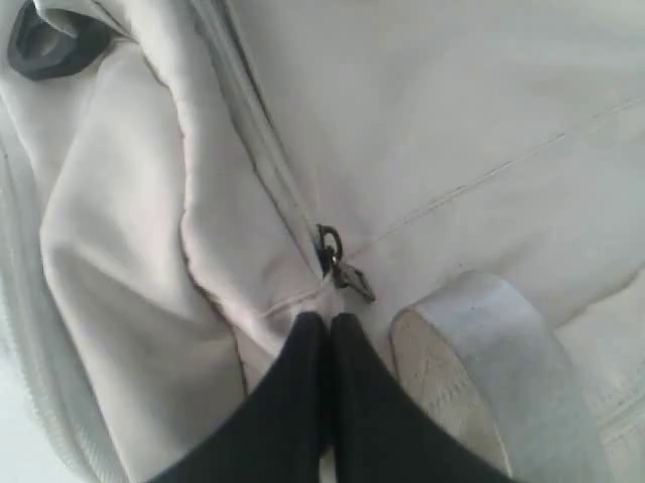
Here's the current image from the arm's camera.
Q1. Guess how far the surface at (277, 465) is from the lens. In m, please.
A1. roughly 0.062 m

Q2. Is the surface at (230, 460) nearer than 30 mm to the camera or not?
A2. no

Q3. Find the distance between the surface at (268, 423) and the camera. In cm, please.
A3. roughly 7.3 cm

